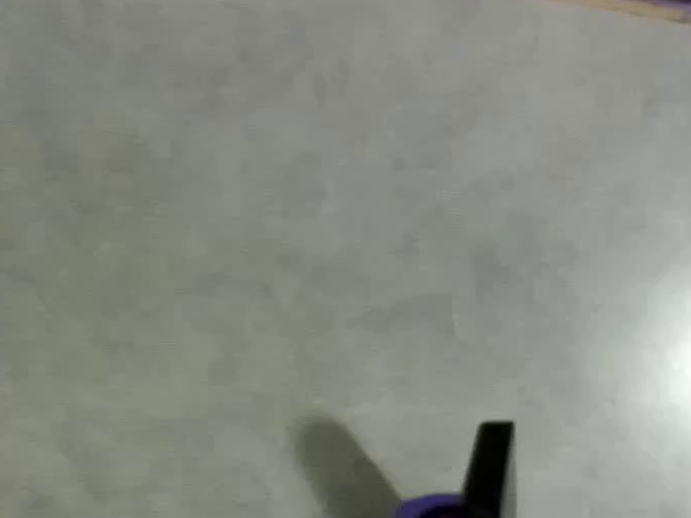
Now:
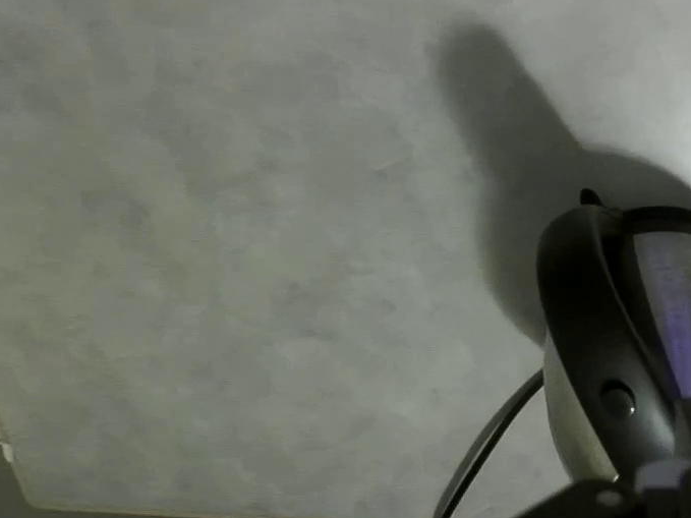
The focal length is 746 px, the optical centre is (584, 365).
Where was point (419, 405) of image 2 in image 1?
out of view
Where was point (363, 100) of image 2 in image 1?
[233, 454]
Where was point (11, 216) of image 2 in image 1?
out of view
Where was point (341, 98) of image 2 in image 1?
[215, 450]
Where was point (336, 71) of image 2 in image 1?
[212, 432]
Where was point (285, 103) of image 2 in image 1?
[169, 447]
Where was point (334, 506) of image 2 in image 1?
out of view
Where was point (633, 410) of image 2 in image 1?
out of view
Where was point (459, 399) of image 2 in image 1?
out of view
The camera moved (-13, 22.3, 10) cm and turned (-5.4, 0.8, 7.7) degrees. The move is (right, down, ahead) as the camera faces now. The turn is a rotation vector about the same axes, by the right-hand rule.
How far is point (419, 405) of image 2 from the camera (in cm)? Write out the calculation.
In image 1: out of view, so can't triangulate
Depth by eye ≈ 61.5 cm
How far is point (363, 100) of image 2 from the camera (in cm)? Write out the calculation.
In image 1: (233, 454)
Lens distortion: small
With the camera's turn undone = (233, 454) rotated by (5.4, -0.8, -7.7) degrees = (234, 430)
Parallax in y = 430 - 100 = 330 px
Pixels from centre = 430 - 365 = 65 px
Depth = (focal length * move down - pixels from centre * move ahead) / parallax = (746 * 22.3 - 65 * 10) / 330 = (16635.8 - 650) / 330 = 15985.8 / 330 = 48.4 cm
